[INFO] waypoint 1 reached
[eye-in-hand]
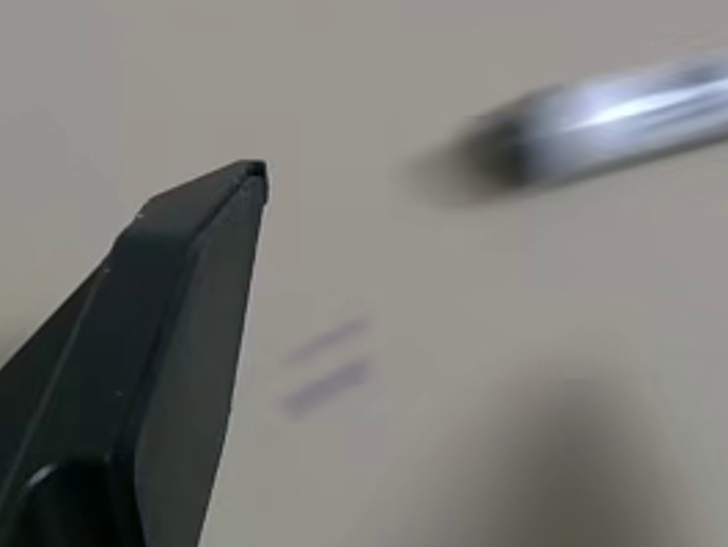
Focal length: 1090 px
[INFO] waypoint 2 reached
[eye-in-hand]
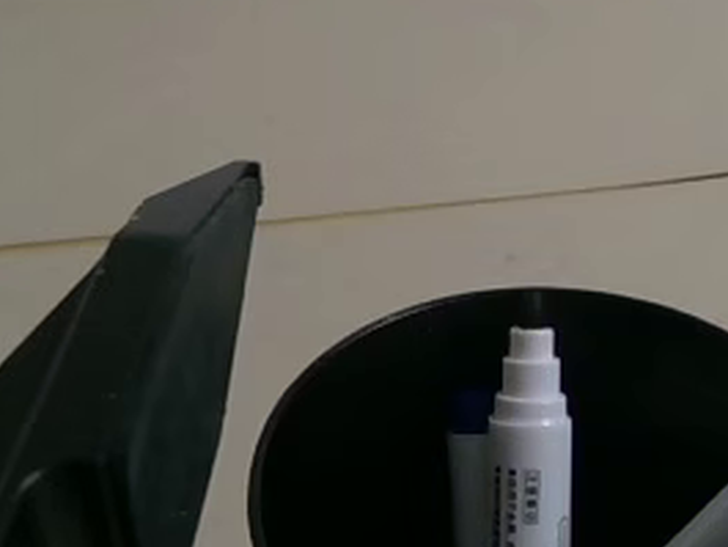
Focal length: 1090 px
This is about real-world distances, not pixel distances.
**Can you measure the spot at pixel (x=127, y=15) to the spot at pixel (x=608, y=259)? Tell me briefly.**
I'd say 33.5 cm.

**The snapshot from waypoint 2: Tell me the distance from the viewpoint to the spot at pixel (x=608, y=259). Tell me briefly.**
That's 37.7 cm.

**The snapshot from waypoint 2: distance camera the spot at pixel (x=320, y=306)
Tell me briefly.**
Approximately 36.8 cm.

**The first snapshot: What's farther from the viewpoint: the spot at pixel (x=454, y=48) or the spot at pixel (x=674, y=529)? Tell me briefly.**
That's the spot at pixel (x=454, y=48).

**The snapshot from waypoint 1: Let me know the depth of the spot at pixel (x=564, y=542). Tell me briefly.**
Looks like 16.0 cm.

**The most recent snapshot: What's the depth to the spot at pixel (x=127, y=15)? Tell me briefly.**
Roughly 59.4 cm from the viewpoint.

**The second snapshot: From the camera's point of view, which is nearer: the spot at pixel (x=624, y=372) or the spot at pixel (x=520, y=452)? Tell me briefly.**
The spot at pixel (x=520, y=452), it seems.

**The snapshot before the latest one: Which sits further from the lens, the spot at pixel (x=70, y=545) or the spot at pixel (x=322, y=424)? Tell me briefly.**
The spot at pixel (x=322, y=424) is more distant.

